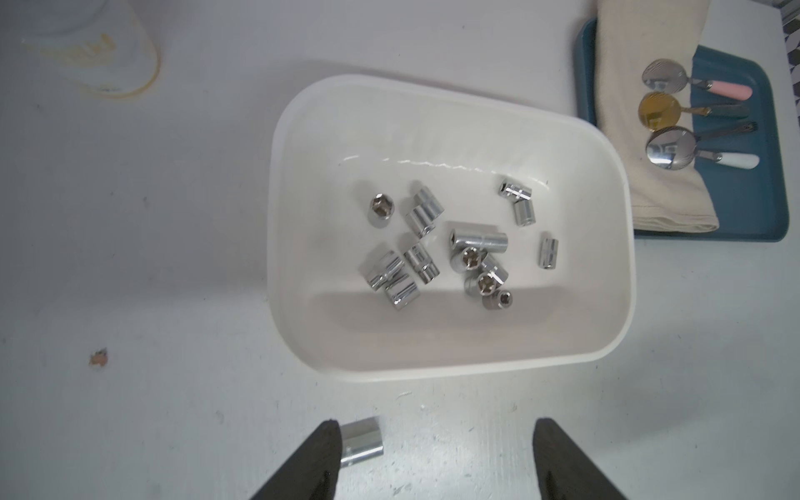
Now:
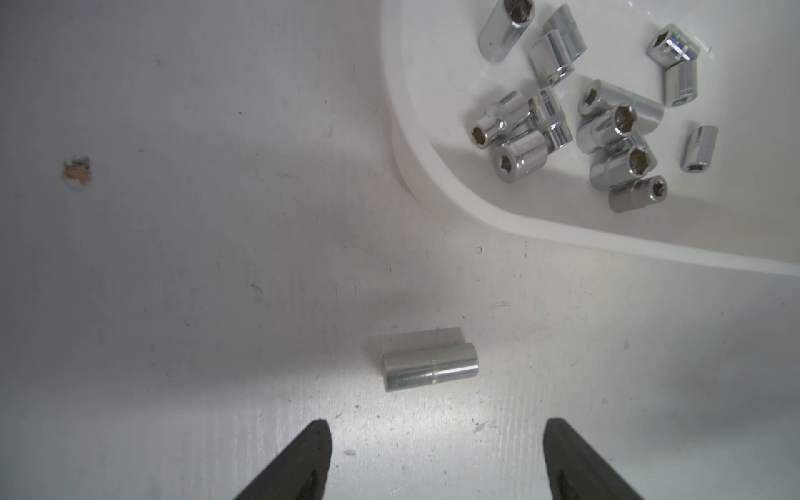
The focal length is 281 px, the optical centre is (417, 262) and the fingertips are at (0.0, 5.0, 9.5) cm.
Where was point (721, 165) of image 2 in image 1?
[568, 261]
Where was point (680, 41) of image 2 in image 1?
[515, 187]
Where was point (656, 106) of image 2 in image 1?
[501, 236]
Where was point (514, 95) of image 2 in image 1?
[392, 254]
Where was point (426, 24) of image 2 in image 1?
[326, 215]
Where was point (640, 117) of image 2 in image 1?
[491, 246]
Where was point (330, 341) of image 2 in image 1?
[274, 442]
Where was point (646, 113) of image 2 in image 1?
[495, 242]
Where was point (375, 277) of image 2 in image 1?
[305, 391]
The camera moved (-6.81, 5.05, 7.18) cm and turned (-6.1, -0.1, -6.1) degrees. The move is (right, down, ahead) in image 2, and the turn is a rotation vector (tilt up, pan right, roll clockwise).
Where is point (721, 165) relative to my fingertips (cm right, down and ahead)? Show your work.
In image 1: (568, 261)
Lens distortion: small
Corrected for the turn = (568, 261) rotated by (6.1, 0.1, 6.1) degrees = (570, 247)
Shift in x = 570 - 721 = -151 px
Pixels from centre = 570 - 417 = 153 px
Depth = (focal length · move right - pixels from centre · move ahead) / shift = (281 · (-6.81) - 153 · 7.18) / (-151) = (-1913.61 - 1098.54) / (-151) = -3012.15 / (-151) = 19.9 cm
Right of the camera ≈ 21.5 cm
Down from the camera ≈ -6.6 cm
From the fingertips = (right, down, depth) - fingertips = (21.5, -6.6, 19.9) - (0.0, 5.0, 9.5) = (21.5, -11.6, 10.4) cm
If I closed now, would that point be between the fingertips? no
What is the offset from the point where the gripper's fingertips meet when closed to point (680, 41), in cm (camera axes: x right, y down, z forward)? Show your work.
In image 1: (515, 187)
Lens distortion: small
Corrected for the turn = (515, 187) rotated by (6.1, 0.1, 6.1) degrees = (528, 165)
Shift in x = 528 - 680 = -152 px
Pixels from centre = 528 - 417 = 111 px
Depth = (focal length · move right - pixels from centre · move ahead) / shift = (281 · (-6.81) - 111 · 7.18) / (-152) = (-1913.61 - 796.98) / (-152) = -2710.59 / (-152) = 17.8 cm
Right of the camera ≈ 16.6 cm
Down from the camera ≈ -13.3 cm
From the fingertips = (right, down, depth) - fingertips = (16.6, -13.3, 17.8) - (0.0, 5.0, 9.5) = (16.6, -18.3, 8.3) cm
If I closed now, would that point be between the fingertips? no
